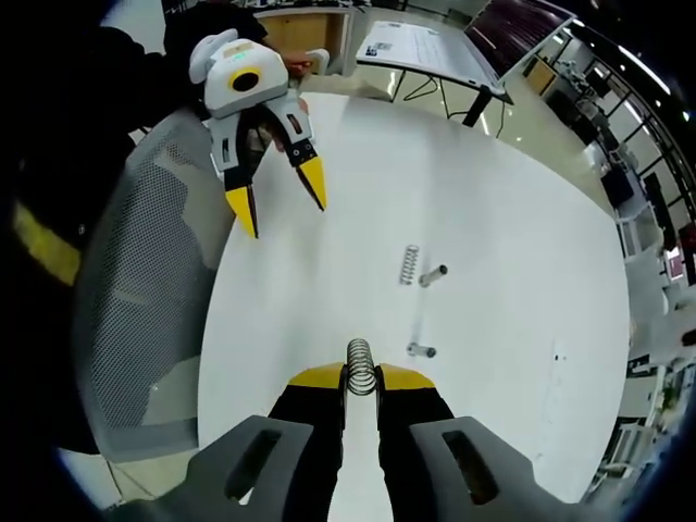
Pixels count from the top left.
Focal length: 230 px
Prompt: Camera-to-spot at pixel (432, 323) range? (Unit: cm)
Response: approx. 28.0 cm

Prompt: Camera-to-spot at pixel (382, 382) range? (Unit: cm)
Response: approx. 9.1 cm

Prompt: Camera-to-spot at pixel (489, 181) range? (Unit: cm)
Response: approx. 36.8 cm

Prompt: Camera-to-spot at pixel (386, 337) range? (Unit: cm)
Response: approx. 27.0 cm

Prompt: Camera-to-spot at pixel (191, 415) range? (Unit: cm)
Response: approx. 21.5 cm

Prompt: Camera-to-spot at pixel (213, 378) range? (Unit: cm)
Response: approx. 22.9 cm

